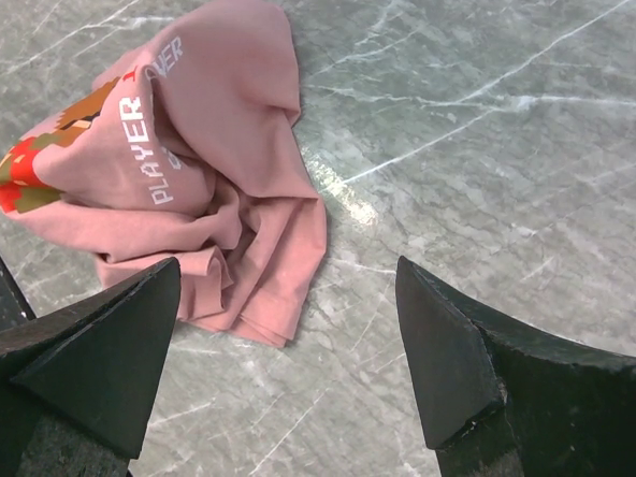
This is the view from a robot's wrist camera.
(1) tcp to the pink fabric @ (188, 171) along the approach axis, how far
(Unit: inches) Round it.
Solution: Around 5 inches forward.
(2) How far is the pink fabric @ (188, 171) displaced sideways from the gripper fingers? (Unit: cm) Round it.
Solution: Around 7 centimetres to the left.
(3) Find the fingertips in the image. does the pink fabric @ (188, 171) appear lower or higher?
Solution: The pink fabric @ (188, 171) is higher in the image.
